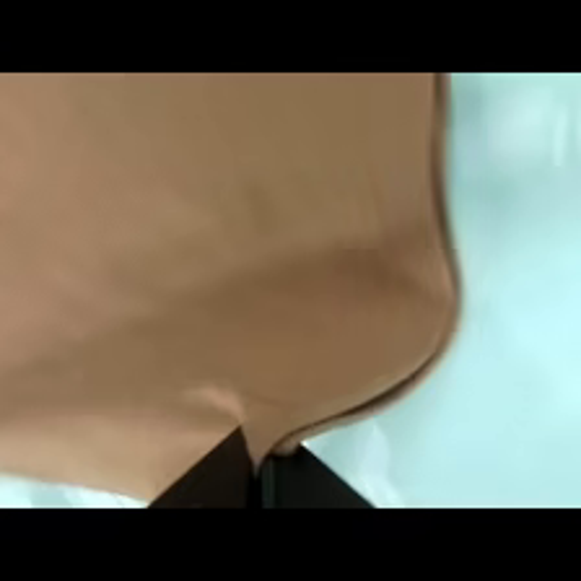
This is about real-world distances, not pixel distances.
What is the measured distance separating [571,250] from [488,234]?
0.02 meters

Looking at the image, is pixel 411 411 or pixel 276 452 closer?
pixel 276 452

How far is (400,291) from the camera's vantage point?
0.675ft

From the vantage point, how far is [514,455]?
0.705ft

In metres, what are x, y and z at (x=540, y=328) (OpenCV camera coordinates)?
(0.092, 0.002, 0.190)

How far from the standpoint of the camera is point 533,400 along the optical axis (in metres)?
0.20

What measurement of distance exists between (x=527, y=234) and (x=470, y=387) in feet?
0.20

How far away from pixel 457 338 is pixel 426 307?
0.051 feet

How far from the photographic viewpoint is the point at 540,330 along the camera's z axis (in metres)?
0.19

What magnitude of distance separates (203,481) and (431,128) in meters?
0.12

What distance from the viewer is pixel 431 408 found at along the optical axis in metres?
0.22

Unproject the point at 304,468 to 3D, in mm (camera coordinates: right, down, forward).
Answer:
(14, 37, 153)

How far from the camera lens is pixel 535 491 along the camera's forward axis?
21.5 cm

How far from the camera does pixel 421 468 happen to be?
236mm

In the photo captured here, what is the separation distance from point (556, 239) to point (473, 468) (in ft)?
0.30

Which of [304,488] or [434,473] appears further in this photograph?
[434,473]

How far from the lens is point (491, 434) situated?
0.22m

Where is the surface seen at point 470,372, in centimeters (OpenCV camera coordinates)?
(7.7, 1.7, 20.9)

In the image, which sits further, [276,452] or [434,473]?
[434,473]

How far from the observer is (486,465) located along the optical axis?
0.22 meters

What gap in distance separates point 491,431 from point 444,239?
74mm
